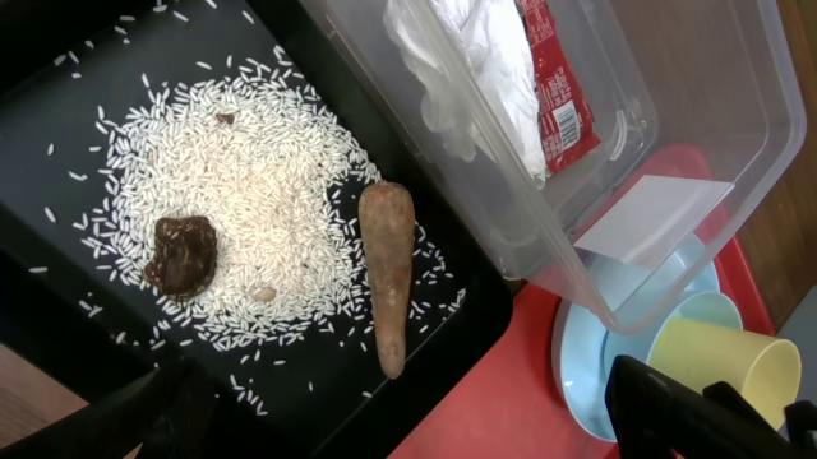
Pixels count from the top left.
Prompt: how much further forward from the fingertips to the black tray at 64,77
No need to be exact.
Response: 13 centimeters

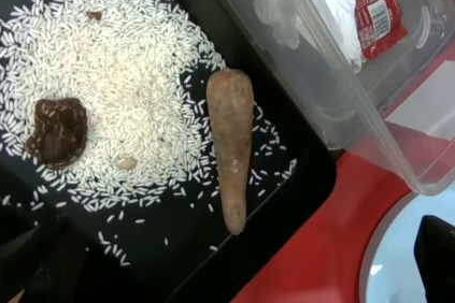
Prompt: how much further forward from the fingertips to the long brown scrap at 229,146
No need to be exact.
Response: 13 centimeters

